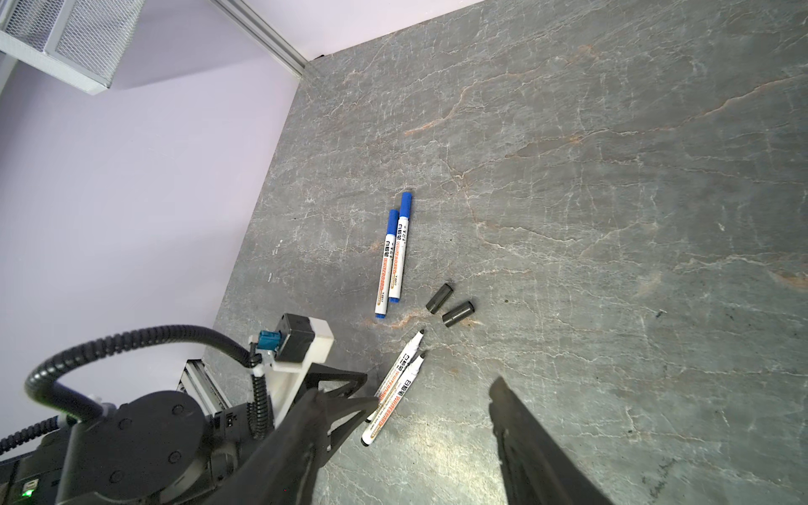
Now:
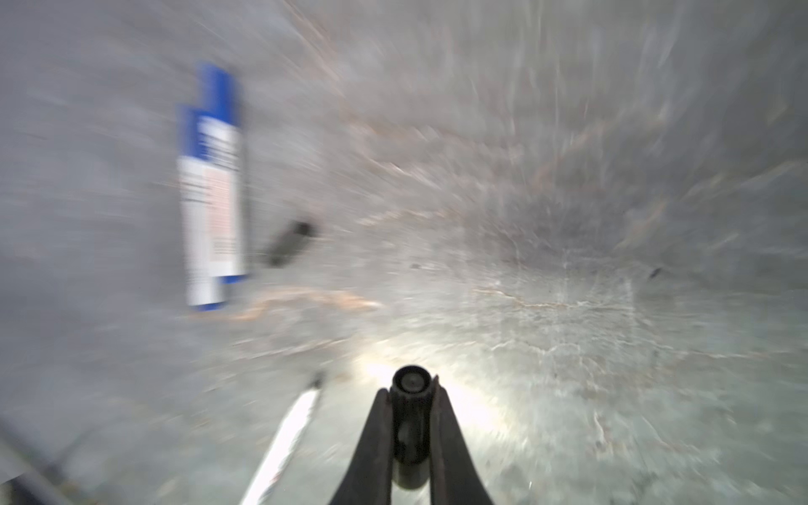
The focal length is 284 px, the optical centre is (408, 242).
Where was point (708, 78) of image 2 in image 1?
[678, 210]
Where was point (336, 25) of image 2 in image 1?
[472, 175]
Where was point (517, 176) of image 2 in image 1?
[570, 254]
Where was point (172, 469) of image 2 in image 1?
hidden
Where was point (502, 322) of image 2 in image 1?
[561, 339]
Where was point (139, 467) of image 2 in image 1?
hidden
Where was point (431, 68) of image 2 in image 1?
[522, 197]
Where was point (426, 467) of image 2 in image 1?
on the gripper
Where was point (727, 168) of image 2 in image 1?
[696, 256]
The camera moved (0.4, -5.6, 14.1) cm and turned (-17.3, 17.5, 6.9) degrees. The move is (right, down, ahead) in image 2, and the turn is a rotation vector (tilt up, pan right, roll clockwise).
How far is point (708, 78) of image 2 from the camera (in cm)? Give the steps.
Match in image 1: (678, 210)
Lens distortion: small, but non-square pixels can throw off triangulation
Depth ≈ 12.3 cm
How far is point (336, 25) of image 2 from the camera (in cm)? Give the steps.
Match in image 1: (472, 175)
Lens distortion: small, but non-square pixels can throw off triangulation
Depth ≈ 17.8 cm
